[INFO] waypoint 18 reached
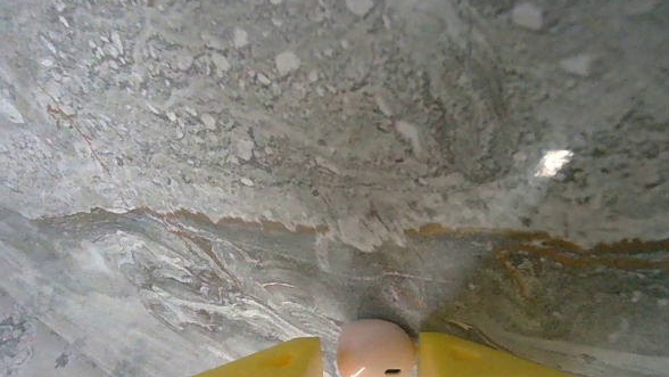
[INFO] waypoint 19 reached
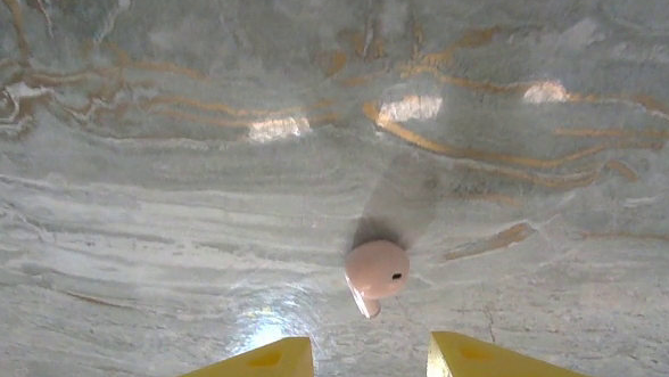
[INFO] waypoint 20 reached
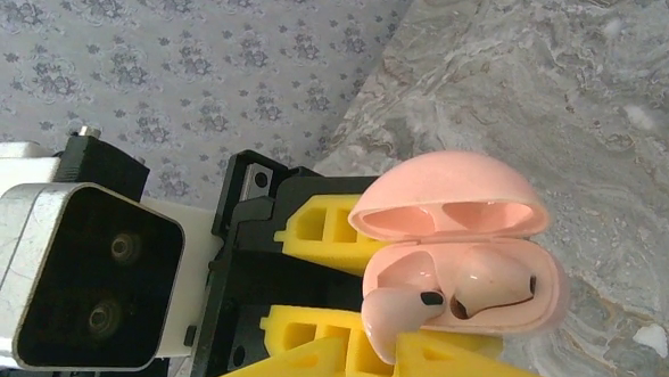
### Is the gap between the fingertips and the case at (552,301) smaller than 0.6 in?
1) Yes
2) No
2

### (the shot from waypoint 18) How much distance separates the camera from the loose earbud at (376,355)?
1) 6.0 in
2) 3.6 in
2

